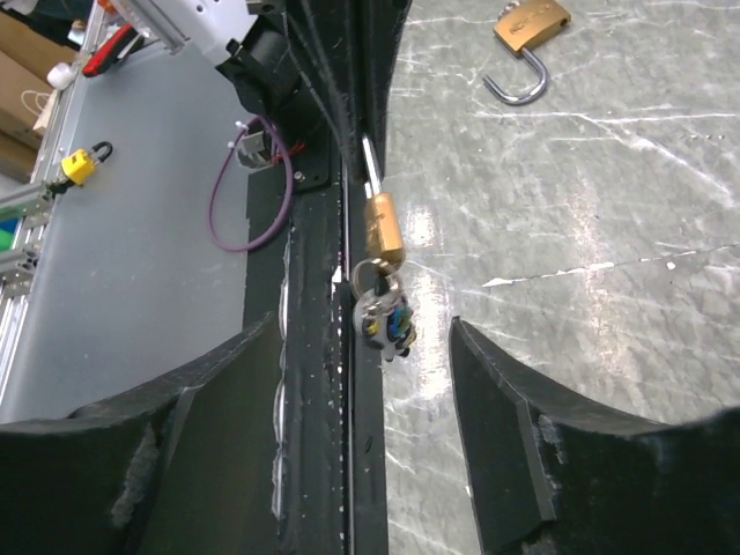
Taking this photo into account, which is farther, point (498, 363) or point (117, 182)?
point (117, 182)

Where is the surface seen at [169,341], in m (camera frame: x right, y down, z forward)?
(-0.243, 0.078, 0.527)

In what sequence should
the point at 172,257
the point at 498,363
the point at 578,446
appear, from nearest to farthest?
the point at 578,446 < the point at 498,363 < the point at 172,257

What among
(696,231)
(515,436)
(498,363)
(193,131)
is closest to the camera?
(515,436)

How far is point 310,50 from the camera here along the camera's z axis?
0.651ft

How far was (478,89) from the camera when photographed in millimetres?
501

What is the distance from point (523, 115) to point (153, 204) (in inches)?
19.42

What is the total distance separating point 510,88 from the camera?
486 millimetres

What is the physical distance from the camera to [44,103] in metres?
2.02

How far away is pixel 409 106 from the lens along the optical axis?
0.53 m

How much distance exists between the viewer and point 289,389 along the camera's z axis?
0.45 m

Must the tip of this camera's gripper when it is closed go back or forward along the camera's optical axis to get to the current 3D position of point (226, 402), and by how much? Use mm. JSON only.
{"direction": "back", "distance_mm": 53}

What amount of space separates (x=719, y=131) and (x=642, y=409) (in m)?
0.25

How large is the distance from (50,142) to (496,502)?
0.97 meters

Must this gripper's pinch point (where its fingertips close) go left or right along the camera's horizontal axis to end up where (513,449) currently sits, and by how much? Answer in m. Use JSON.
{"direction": "right", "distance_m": 0.027}

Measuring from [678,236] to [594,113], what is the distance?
0.481 feet

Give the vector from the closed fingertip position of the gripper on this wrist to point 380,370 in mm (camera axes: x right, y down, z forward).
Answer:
(8, 71, 278)

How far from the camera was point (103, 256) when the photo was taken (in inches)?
24.66

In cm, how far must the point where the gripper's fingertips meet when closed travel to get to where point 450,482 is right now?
27.4

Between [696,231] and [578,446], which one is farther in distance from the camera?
[696,231]

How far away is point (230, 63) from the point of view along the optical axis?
0.44 meters

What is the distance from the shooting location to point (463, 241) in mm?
442

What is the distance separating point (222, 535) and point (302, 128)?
0.50 metres

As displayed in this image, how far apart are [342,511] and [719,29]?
56.2 cm

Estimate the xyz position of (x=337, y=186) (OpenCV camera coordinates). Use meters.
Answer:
(-0.047, -0.101, 0.520)

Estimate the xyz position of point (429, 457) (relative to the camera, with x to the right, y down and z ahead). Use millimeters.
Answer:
(43, 154, 382)

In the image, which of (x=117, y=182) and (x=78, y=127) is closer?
(x=117, y=182)
